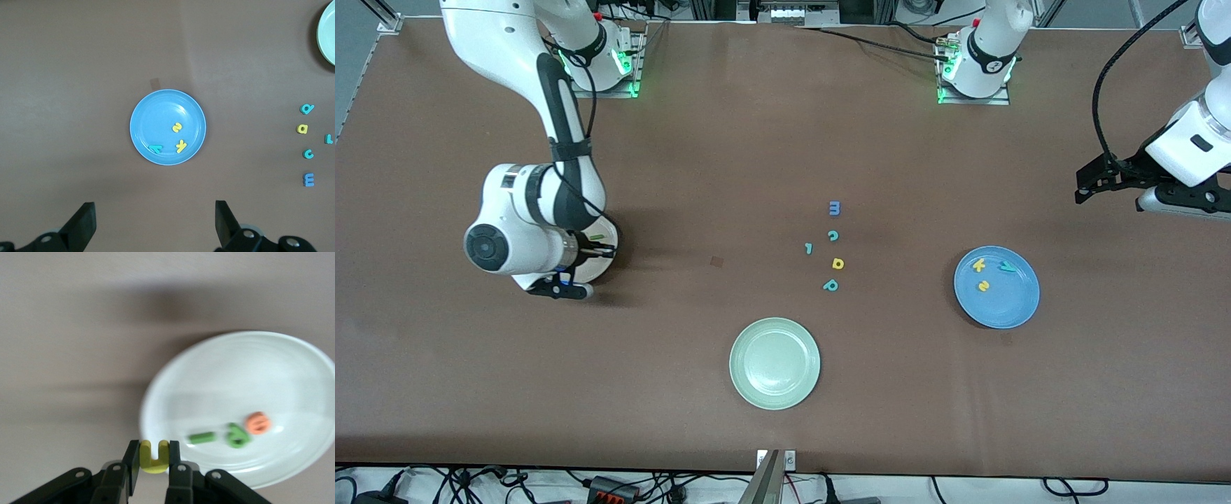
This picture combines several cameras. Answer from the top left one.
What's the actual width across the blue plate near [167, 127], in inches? Just about 7.9 inches.
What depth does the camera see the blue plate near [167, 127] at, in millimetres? 544 millimetres.
